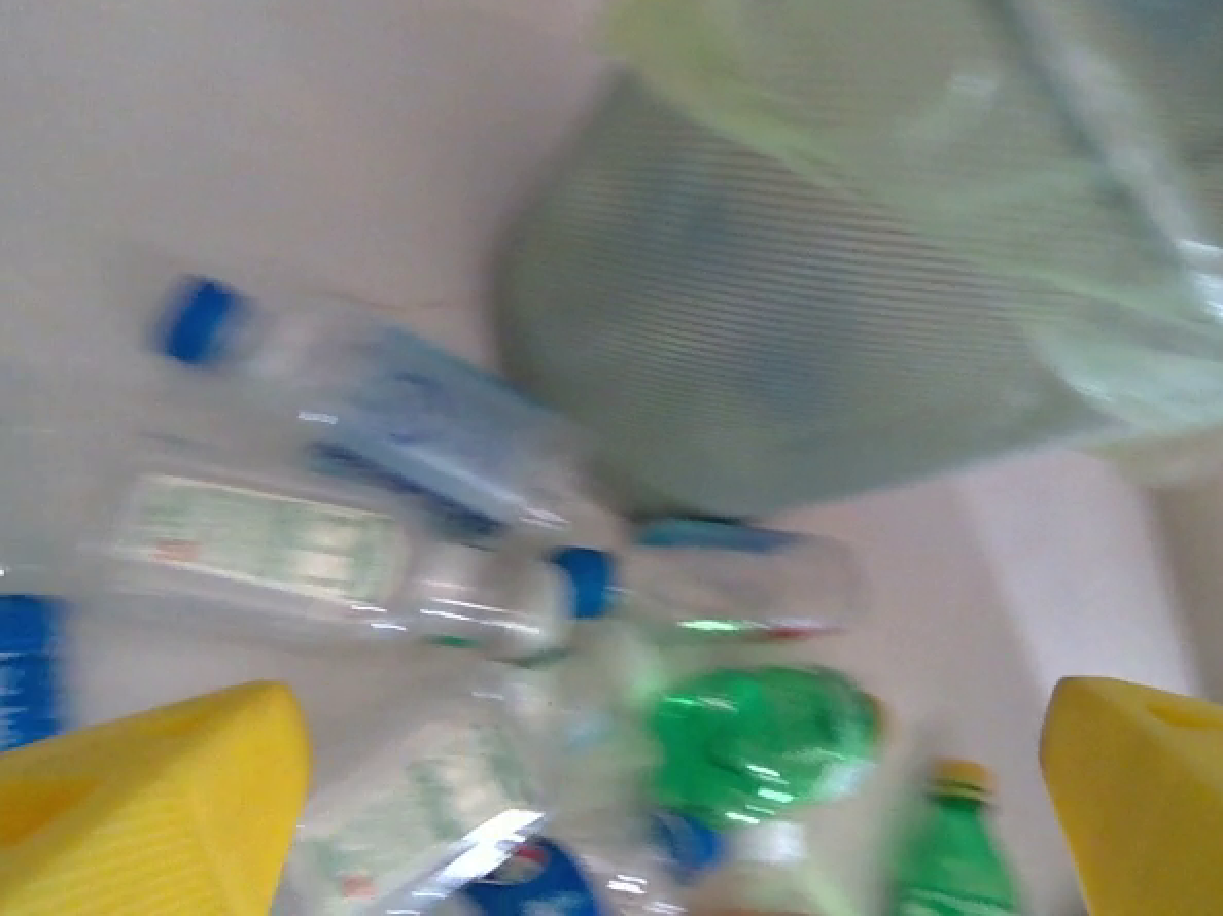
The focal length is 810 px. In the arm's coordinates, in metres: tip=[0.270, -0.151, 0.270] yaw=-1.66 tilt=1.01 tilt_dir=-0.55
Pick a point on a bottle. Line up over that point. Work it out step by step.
Bottle: pixel (386, 406)
Spot straight below the gripper: (263, 762)
Offset right in the picture ≈ 0.010 m
Offset up in the picture ≈ 0.119 m
Picture right, in the arm's axes = (cos(yaw), sin(yaw)) = (cos(-1.66), sin(-1.66)) = (-0.089, -0.996)
Picture up, in the arm's axes = (-sin(yaw), cos(yaw)) = (0.996, -0.089)
Move = offset right × picture right + offset up × picture up = 0.010 × (-0.089, -0.996) + 0.119 × (0.996, -0.089) = (0.118, -0.021) m
Goal = tip + move = (0.270, -0.151) + (0.118, -0.021) = (0.388, -0.172) m
Length of the move = √(0.118² + (-0.021)²) = 0.120 m
Lined up already (within 0.02 m)? 0.120 ≥ 0.02, so no
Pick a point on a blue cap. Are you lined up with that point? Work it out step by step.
Blue cap: pixel (587, 567)
Spot straight below the gripper: (263, 762)
Offset right in the picture ≈ 0.105 m
Offset up in the picture ≈ 0.076 m
Picture right, in the arm's axes = (cos(yaw), sin(yaw)) = (cos(-1.66), sin(-1.66)) = (-0.089, -0.996)
Picture up, in the arm's axes = (-sin(yaw), cos(yaw)) = (0.996, -0.089)
Move = offset right × picture right + offset up × picture up = 0.105 × (-0.089, -0.996) + 0.076 × (0.996, -0.089) = (0.066, -0.111) m
Goal = tip + move = (0.270, -0.151) + (0.066, -0.111) = (0.336, -0.262) m
Length of the move = √(0.066² + (-0.111)²) = 0.129 m
Lined up (within 0.02 m)? 0.129 ≥ 0.02, so no
